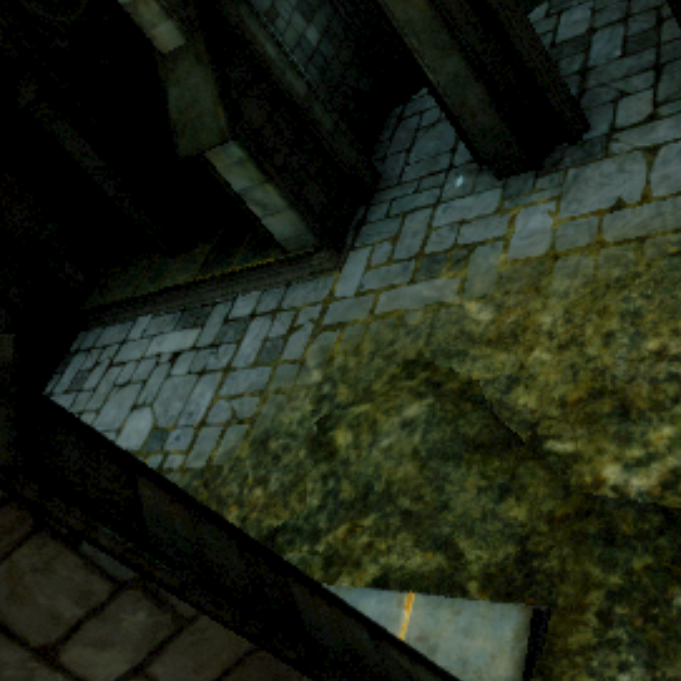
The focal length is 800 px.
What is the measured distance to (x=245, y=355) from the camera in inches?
431

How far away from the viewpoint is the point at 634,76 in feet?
33.2

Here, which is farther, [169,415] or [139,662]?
[169,415]

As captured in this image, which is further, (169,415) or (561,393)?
(169,415)

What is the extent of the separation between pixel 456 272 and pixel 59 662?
6.98 meters

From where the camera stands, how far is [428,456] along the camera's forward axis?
7.92 metres

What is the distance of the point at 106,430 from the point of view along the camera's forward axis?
11691mm

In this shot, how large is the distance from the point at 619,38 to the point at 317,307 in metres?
5.33

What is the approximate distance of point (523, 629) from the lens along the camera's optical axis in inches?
245

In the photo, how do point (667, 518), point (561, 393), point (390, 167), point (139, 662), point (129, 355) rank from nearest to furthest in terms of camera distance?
point (139, 662)
point (667, 518)
point (561, 393)
point (390, 167)
point (129, 355)

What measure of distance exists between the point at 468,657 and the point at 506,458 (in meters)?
1.75

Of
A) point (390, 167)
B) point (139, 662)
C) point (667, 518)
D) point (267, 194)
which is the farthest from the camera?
point (390, 167)

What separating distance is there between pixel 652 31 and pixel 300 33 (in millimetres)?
4655

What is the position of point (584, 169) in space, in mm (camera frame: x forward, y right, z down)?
(9519, 2708, -2003)

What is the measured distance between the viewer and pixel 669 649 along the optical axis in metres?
5.83

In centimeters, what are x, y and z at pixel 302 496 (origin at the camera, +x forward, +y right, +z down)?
(865, -46, 155)

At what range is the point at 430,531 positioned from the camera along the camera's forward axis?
7373 millimetres

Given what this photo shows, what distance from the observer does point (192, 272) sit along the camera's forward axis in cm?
1273

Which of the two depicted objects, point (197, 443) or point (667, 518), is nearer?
point (667, 518)

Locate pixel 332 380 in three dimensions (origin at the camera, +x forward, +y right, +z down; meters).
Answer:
(9.57, -0.15, 0.42)

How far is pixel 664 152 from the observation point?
8.98 m

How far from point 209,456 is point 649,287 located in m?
5.21

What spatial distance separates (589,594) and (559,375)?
7.00ft
